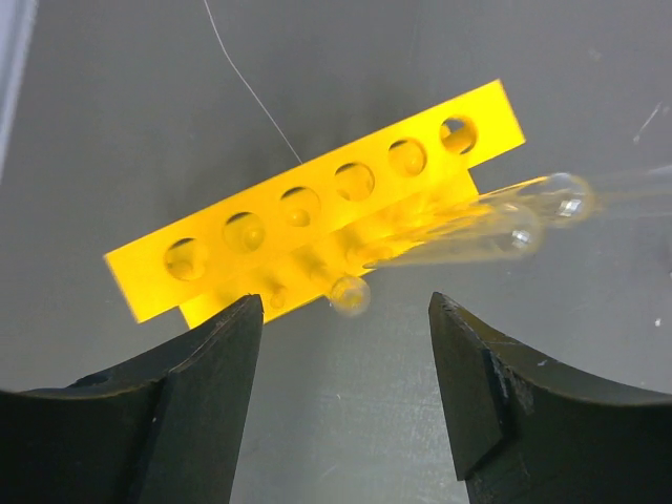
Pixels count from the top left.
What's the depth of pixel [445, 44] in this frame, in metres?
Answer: Somewhere near 0.320 metres.
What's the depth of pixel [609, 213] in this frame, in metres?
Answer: Somewhere near 0.333 metres.
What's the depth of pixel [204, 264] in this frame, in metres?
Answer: Somewhere near 0.209 metres.
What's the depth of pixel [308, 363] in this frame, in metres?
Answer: Somewhere near 0.302 metres.
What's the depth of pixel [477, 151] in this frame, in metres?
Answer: Somewhere near 0.225 metres.
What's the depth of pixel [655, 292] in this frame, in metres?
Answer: Somewhere near 0.337 metres.
